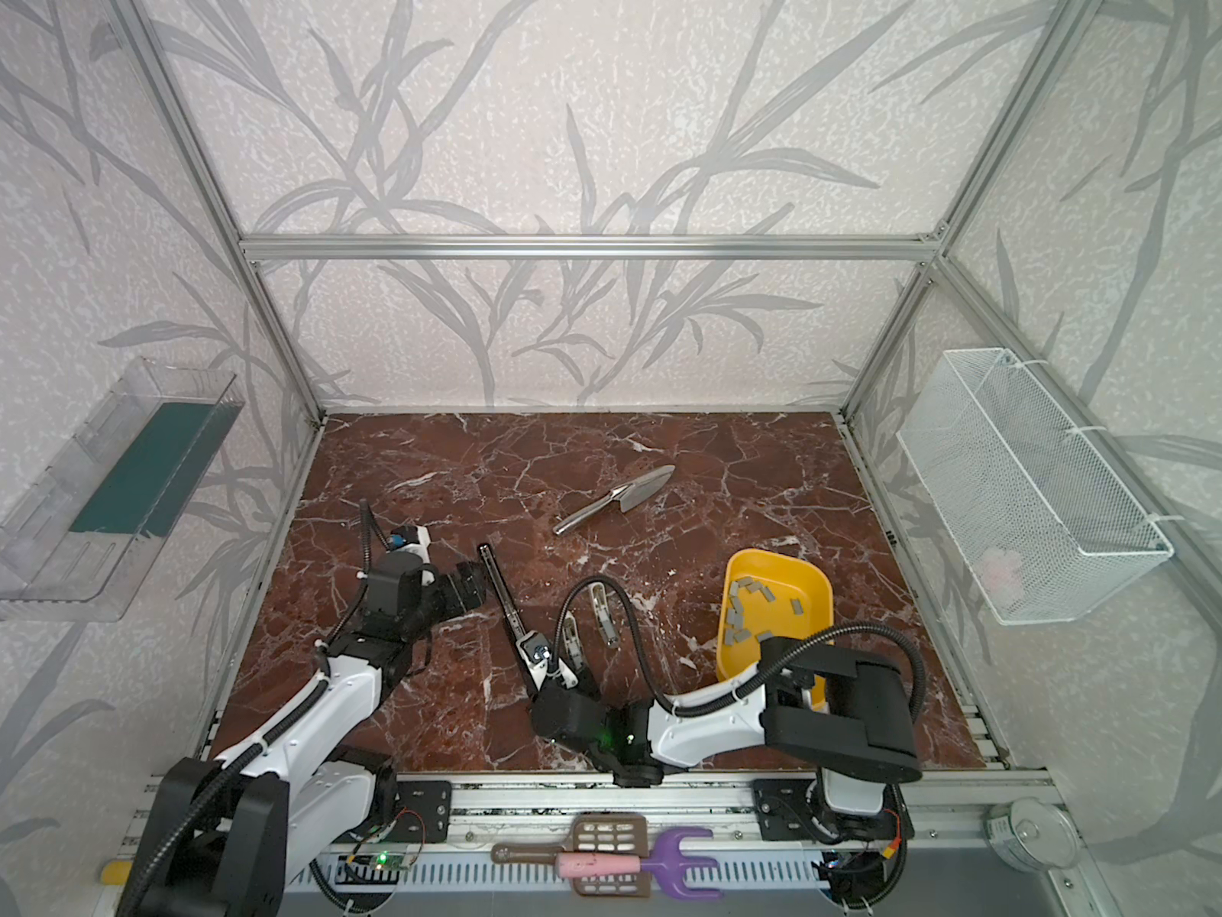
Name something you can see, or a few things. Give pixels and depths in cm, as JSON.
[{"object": "green sponge in bin", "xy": [159, 481], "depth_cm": 64.2}, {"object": "silver metal trowel", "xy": [630, 494], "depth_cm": 108.1}]
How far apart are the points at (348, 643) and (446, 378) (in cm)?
69.4
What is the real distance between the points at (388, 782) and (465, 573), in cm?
26.8
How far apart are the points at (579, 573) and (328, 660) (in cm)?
48.4
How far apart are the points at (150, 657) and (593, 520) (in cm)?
70.8
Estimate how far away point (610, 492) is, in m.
1.072
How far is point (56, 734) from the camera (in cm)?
64.2
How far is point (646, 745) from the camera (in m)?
0.609
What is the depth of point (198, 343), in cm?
89.3
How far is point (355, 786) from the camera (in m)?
0.616
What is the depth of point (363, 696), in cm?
58.4
